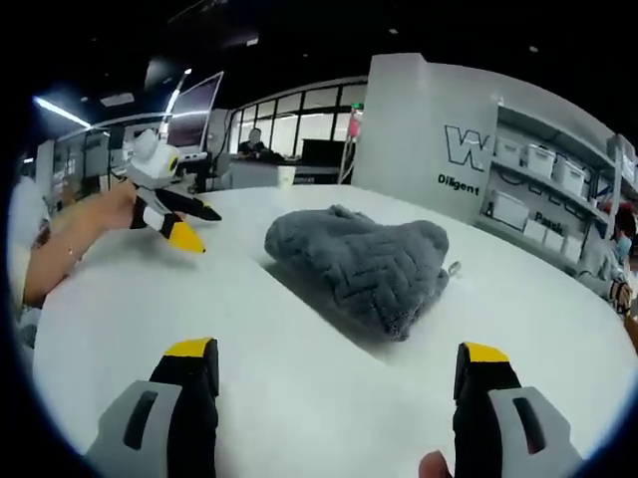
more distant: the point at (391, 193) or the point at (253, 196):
The point at (391, 193).
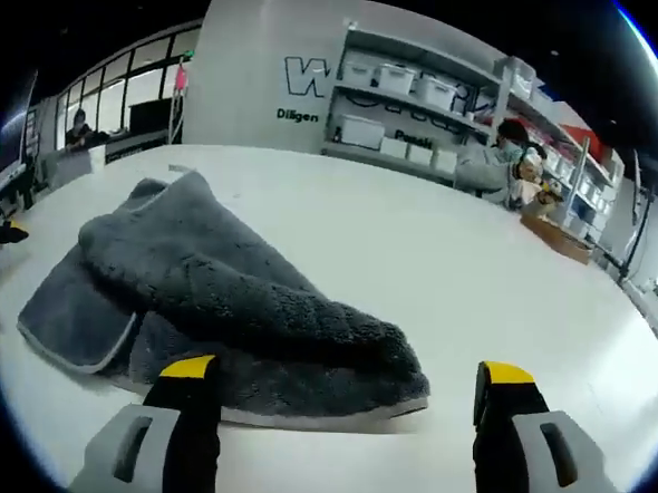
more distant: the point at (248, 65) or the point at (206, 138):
The point at (206, 138).
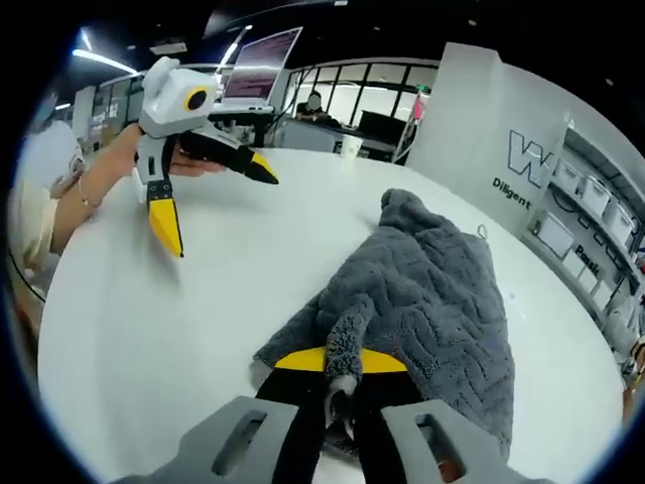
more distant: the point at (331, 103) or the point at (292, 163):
The point at (331, 103).
